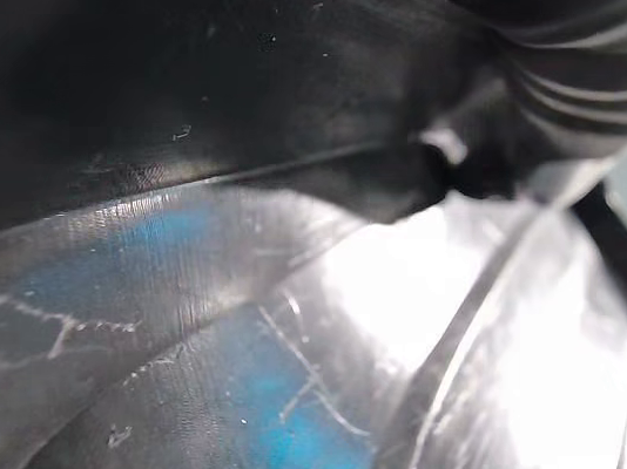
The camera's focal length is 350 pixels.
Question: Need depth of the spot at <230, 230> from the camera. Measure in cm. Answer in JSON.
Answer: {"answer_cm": 9.7}

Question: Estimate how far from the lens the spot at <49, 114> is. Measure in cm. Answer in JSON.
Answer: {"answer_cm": 6.7}

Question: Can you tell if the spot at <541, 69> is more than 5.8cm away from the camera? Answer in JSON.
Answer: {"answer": true}

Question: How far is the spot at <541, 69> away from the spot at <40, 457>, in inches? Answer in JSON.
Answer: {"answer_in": 4.8}

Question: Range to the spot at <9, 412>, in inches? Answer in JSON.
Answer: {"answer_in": 2.5}

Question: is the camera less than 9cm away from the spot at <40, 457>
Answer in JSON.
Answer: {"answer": true}

